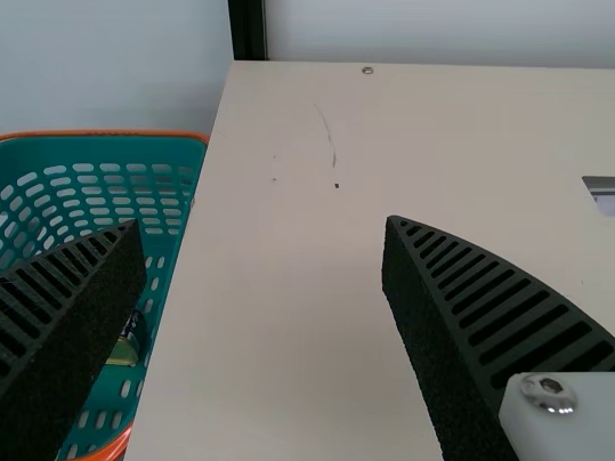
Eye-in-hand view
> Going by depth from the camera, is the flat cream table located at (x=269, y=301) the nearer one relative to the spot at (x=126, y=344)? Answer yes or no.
yes
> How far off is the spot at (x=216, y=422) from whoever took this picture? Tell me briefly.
The camera is 271 millimeters from the spot at (x=216, y=422).
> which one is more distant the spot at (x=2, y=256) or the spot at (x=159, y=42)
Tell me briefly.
My answer is the spot at (x=159, y=42).
